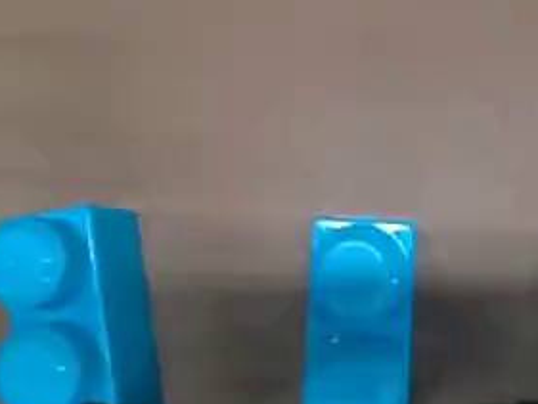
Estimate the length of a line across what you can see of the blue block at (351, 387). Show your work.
True size ≈ 3.0 cm
Edges: (303, 385), (408, 390)
Size in the image = √((408 − 303)² + (390 − 385)²) = 105 px
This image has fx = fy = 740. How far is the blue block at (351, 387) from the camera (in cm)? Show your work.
Depth = focal length × true size / size in the image = 740 × 3.0 / 105 = 21.1 cm
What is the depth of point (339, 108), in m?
0.26
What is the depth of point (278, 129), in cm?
26.5
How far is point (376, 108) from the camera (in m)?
0.26
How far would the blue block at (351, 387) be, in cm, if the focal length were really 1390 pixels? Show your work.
Depth = focal length × true size / size in the image = 1390 × 3.0 / 105 = 39.7 cm
